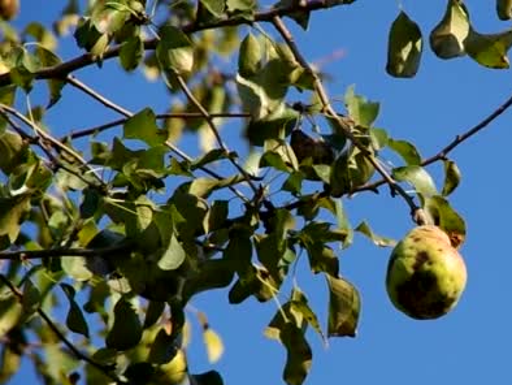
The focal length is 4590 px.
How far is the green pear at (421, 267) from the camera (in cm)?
335.7
